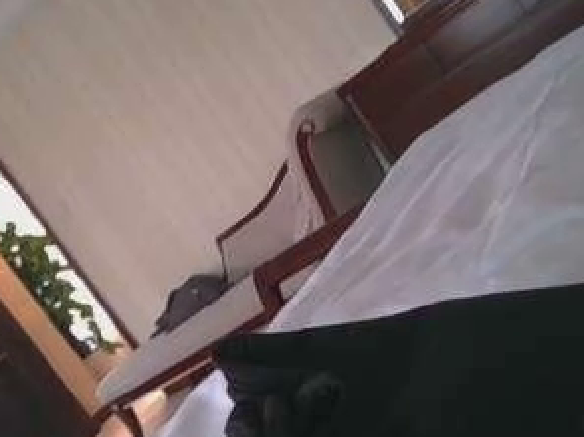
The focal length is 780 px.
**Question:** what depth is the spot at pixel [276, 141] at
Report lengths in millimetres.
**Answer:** 3871 millimetres.

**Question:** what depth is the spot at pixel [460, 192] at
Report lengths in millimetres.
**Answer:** 814 millimetres.

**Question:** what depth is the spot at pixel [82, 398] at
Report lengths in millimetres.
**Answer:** 4964 millimetres.

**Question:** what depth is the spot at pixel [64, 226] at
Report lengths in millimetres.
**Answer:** 4498 millimetres.

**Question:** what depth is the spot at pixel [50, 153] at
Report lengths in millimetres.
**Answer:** 4372 millimetres.

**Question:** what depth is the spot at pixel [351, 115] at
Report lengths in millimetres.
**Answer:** 3295 millimetres.

